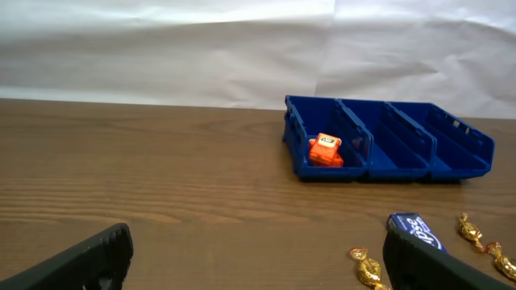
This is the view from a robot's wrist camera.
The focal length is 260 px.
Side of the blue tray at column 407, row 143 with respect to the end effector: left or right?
right
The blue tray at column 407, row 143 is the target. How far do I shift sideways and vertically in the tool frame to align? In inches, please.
9.3 inches to the right; 4.6 inches down
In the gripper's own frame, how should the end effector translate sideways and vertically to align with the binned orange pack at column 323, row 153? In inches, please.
3.5 inches to the right; 4.5 inches down
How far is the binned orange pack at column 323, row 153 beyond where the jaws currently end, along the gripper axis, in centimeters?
28.4 centimeters
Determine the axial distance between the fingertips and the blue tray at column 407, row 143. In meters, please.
0.332 meters
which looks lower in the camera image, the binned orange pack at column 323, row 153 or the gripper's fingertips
the gripper's fingertips
